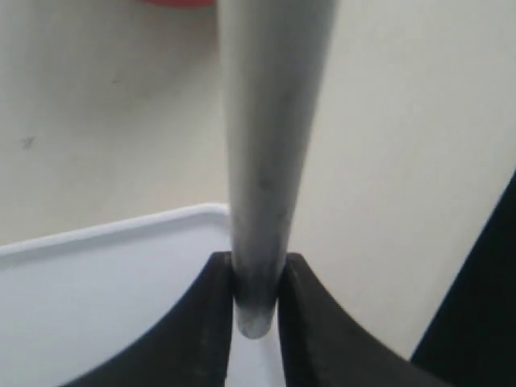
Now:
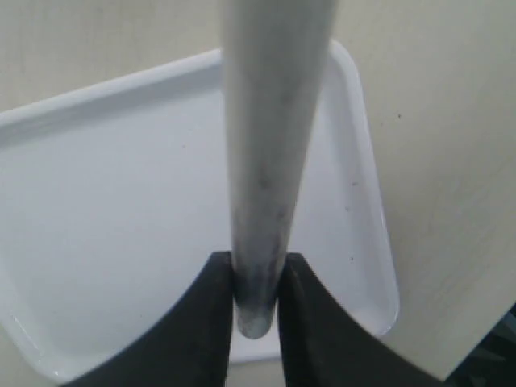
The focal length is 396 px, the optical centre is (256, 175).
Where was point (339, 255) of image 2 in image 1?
[241, 367]
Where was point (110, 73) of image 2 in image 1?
[70, 221]
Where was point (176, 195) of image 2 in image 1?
[111, 317]
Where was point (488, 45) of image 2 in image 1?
[334, 216]
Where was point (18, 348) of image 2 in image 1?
out of view
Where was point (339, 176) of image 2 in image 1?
hidden
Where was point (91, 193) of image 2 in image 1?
[37, 316]
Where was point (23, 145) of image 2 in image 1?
out of view
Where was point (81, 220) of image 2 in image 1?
[23, 339]
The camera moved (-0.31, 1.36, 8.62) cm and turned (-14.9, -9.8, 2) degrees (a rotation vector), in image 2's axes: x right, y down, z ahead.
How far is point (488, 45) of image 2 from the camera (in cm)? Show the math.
Match in image 1: (334, 216)
Lens distortion: small
Without the rotation = (334, 216) rotated by (14.9, 9.8, -2) degrees = (409, 107)
Disparity in x = 409 − 488 = -79 px
Pixels from centre = 409 − 256 = 153 px
Depth = (focal length × move right − pixels from centre × move ahead) ÷ disparity = (396 × (-0.31) − 153 × 8.62) ÷ (-79) = (-122.76 − 1318.86) ÷ (-79) = -1441.62 ÷ (-79) = 18.2 cm
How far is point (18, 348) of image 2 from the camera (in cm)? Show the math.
Match in image 1: out of view, so can't triangulate
Depth by eye ≈ 29.3 cm
